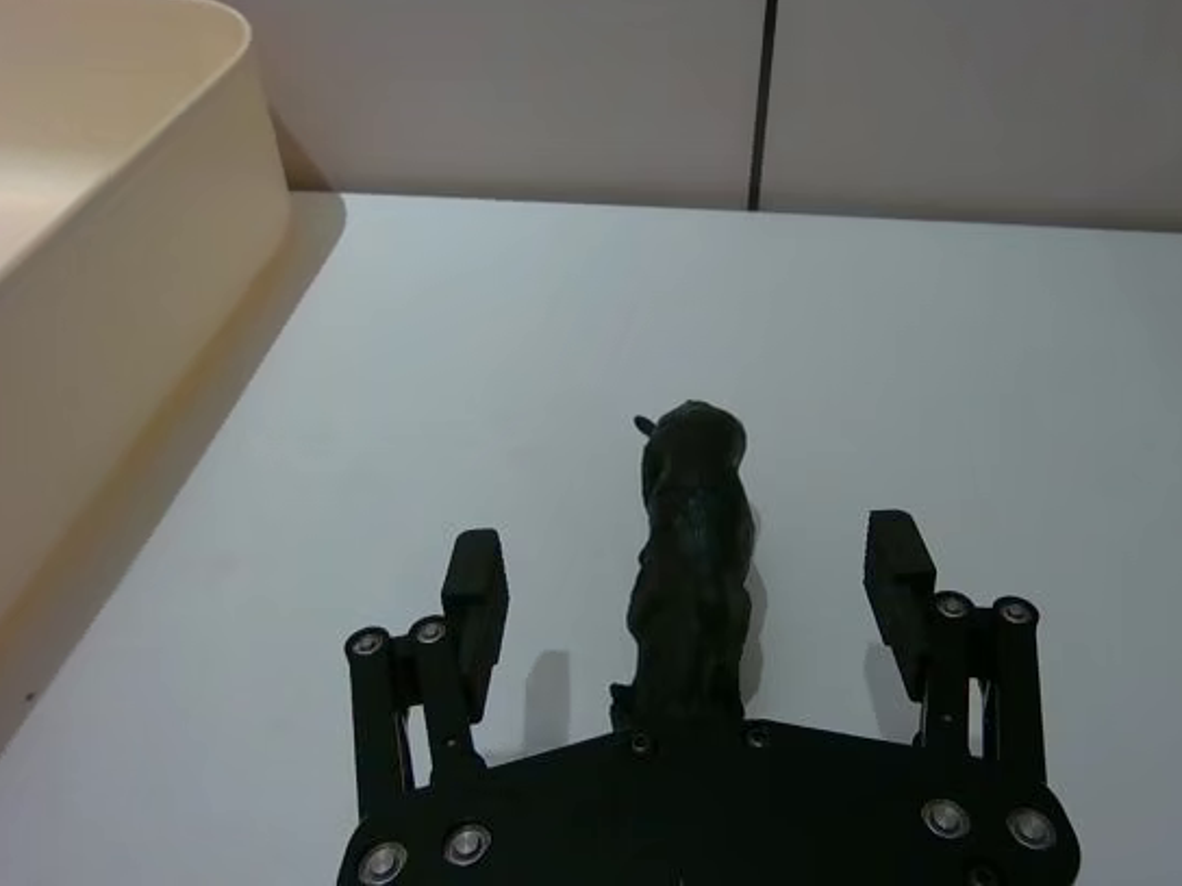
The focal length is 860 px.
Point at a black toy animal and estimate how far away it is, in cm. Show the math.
Position in the image: (689, 604)
Opposite edges: (639, 563), (745, 572)
Span in pixels = sqrt((745 - 639)^2 + (572 - 563)^2) = 106 px
Real span: about 2.3 cm
Distance from the camera = focal length * real span / span in pixels = 860 * 2.3 / 106 = 18.7 cm
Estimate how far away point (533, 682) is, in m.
0.207
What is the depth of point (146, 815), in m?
0.182
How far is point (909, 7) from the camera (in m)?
0.293
